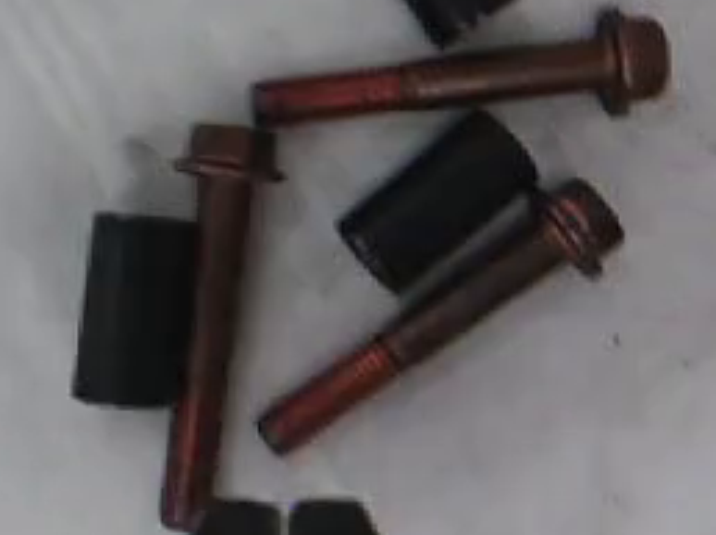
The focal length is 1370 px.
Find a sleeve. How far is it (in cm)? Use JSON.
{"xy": [129, 311], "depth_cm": 23.4}
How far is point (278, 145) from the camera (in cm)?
25.2
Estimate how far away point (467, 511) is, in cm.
25.6
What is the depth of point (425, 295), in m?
0.247
